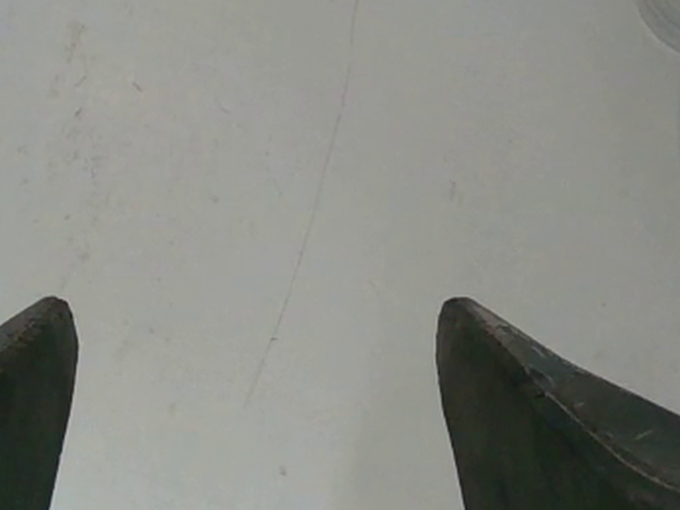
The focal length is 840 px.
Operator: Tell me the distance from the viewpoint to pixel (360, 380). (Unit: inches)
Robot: 16.8
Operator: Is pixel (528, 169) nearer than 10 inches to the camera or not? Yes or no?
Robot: no
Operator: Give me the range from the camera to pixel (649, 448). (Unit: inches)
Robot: 3.3
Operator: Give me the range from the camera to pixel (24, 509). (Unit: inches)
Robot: 4.6
